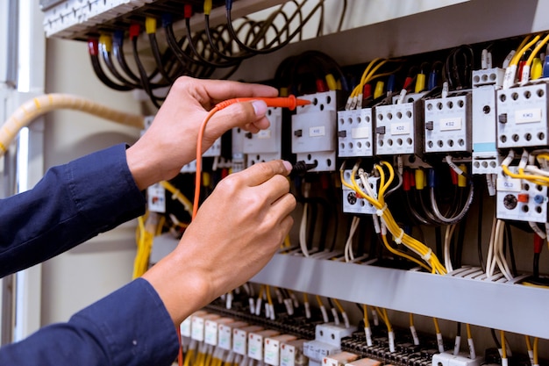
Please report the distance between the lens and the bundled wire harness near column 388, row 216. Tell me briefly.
Measured from the camera, the bundled wire harness near column 388, row 216 is 83.0 centimeters away.
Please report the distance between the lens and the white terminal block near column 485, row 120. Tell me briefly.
Measured from the camera, the white terminal block near column 485, row 120 is 76.9 centimeters away.
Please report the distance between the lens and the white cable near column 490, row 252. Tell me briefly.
Measured from the camera, the white cable near column 490, row 252 is 83.0 centimeters away.
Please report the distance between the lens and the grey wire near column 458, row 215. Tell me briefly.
Measured from the camera, the grey wire near column 458, row 215 is 83.9 centimeters away.
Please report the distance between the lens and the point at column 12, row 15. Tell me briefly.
Measured from the camera, the point at column 12, row 15 is 116.4 centimeters away.
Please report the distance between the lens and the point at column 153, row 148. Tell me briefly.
Measured from the camera, the point at column 153, row 148 is 88.7 centimeters away.
